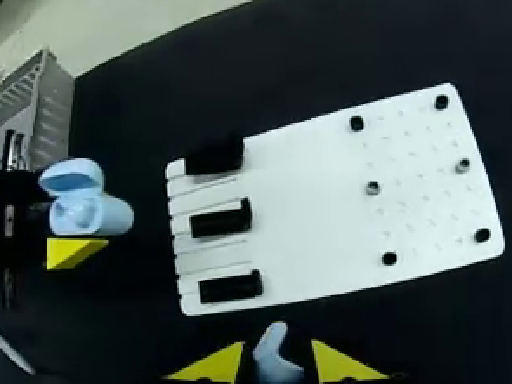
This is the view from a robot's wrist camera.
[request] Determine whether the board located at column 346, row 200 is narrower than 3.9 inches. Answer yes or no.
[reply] No.
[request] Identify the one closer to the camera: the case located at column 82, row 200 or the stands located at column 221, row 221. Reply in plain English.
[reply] It's the case.
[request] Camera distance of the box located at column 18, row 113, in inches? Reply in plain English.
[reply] Roughly 19.6 inches from the viewpoint.
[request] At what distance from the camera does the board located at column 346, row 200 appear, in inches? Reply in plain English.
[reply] Around 12.3 inches.
